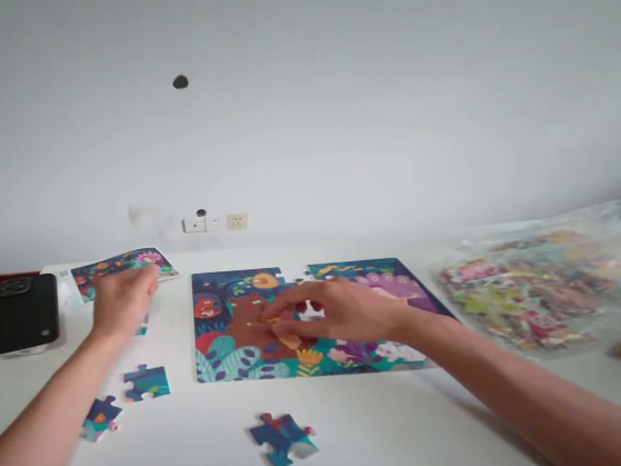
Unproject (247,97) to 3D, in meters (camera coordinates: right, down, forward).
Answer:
(-0.228, -0.600, 1.309)

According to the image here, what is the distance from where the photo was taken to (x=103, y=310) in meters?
0.298

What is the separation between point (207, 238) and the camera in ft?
4.638

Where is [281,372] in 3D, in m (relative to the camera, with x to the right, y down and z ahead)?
(-0.024, 0.193, 0.348)

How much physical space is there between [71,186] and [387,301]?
4.620 ft

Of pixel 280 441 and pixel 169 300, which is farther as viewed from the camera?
pixel 169 300

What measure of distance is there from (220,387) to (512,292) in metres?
0.367

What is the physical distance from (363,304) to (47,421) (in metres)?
0.317

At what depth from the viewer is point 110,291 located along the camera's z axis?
31.1 cm

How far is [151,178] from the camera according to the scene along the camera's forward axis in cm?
127.4

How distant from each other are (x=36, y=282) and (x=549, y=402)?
56.5cm

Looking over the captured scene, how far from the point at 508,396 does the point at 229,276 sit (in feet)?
1.124

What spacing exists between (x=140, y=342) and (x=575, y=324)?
0.474 meters

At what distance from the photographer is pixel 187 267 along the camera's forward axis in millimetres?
1450

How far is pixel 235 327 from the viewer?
40.4 centimetres

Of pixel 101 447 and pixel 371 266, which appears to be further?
pixel 371 266

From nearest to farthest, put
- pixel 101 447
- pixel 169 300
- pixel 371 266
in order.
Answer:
pixel 101 447, pixel 169 300, pixel 371 266

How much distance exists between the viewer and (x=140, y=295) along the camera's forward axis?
0.319 meters

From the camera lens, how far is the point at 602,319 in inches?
17.36

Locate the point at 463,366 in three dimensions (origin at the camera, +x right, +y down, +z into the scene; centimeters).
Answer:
(12.8, 15.3, 32.9)

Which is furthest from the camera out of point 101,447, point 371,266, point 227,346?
point 371,266

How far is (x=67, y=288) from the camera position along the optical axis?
42.7 centimetres

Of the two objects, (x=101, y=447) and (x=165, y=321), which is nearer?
(x=101, y=447)
